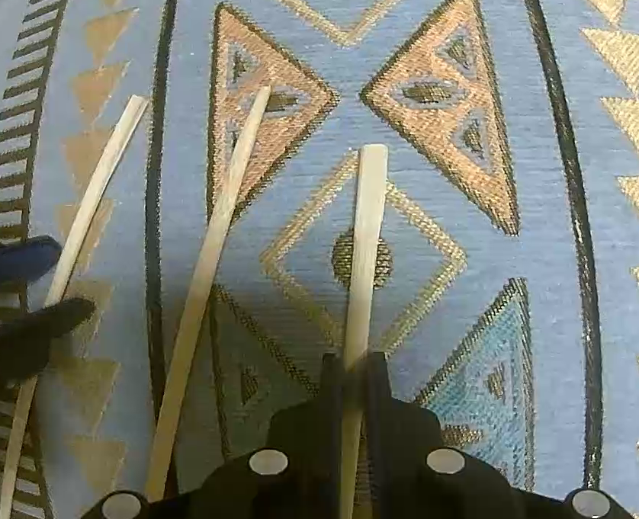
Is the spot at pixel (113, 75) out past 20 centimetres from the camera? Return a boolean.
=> false
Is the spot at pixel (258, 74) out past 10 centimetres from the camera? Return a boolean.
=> true
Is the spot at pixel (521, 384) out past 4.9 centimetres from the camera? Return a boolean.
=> true
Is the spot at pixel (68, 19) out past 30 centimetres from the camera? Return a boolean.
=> false
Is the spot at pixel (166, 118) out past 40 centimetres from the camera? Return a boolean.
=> false
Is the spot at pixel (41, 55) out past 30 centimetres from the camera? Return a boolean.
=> false
